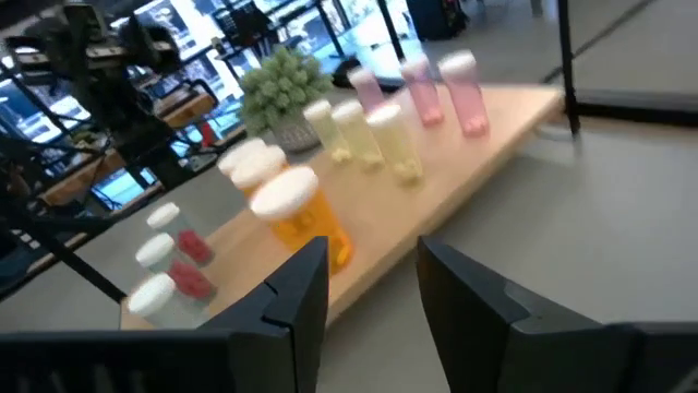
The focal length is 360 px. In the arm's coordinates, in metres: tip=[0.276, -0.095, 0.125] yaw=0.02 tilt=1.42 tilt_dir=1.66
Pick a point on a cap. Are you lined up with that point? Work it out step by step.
Cap: pixel (287, 192)
Spot straight below the gripper: below the image
Error right in the image ~ -0.057 m
Error up in the image ~ 0.100 m
Image right, in the arm's axes = (cos(yaw), sin(yaw)) = (cos(0.02), sin(0.02)) = (1.000, 0.020)
Image up, in the arm's axes = (-sin(yaw), cos(yaw)) = (-0.020, 1.000)
Move = error right * image right + error up * image up = -0.057 * (1.000, 0.020) + 0.100 * (-0.020, 1.000) = (-0.059, 0.099) m
New position = tip + move = (0.276, -0.095) + (-0.059, 0.099) = (0.217, 0.004) m
Length of the move = sqrt((-0.059)**2 + 0.099**2) = 0.115 m
Lined up (within 0.02 m)? 0.115 >= 0.02, so no
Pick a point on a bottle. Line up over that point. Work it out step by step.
Bottle: pixel (456, 64)
Spot straight below the gripper: below the image
Error right in the image ~ 0.073 m
Error up in the image ~ 0.193 m
Image right, in the arm's axes = (cos(yaw), sin(yaw)) = (cos(0.02), sin(0.02)) = (1.000, 0.020)
Image up, in the arm's axes = (-sin(yaw), cos(yaw)) = (-0.020, 1.000)
Move = error right * image right + error up * image up = 0.073 * (1.000, 0.020) + 0.193 * (-0.020, 1.000) = (0.069, 0.194) m
New position = tip + move = (0.276, -0.095) + (0.069, 0.194) = (0.345, 0.099) m
Length of the move = sqrt(0.069**2 + 0.194**2) = 0.206 m
Lined up already (within 0.02 m)? 0.206 >= 0.02, so no
